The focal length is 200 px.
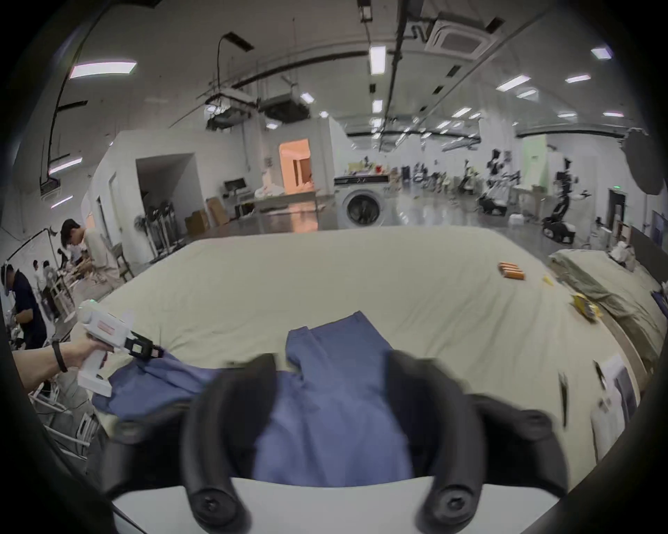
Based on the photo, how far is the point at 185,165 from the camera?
166.00 inches

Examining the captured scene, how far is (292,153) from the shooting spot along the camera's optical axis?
675.2cm

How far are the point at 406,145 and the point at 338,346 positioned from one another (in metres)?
8.522

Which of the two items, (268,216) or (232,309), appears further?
(268,216)

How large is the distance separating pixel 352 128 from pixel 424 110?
3131 mm

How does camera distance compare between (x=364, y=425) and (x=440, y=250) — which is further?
(x=440, y=250)

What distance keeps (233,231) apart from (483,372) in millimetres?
4930

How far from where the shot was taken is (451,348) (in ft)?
0.997

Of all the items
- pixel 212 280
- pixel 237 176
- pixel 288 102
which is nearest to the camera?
pixel 212 280

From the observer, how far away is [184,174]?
435.9 centimetres

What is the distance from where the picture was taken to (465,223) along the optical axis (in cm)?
305.7

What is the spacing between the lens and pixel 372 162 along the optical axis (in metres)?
7.129

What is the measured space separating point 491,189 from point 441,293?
4.837m

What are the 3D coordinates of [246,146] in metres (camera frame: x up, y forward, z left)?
(4.265, 5.673, 3.084)

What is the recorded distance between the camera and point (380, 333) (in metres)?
0.371

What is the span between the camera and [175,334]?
0.396m

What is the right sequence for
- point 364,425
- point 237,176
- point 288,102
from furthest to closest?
point 237,176
point 288,102
point 364,425

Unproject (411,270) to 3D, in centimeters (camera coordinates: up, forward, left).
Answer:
(-1.1, 57.8, -23.8)

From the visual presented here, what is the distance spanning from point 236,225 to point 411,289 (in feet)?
17.548

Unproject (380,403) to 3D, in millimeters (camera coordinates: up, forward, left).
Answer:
(-188, 227, -64)

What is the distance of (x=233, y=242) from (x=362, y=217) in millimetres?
1477

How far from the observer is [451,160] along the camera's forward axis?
20.864 feet

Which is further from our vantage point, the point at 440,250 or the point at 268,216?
the point at 268,216
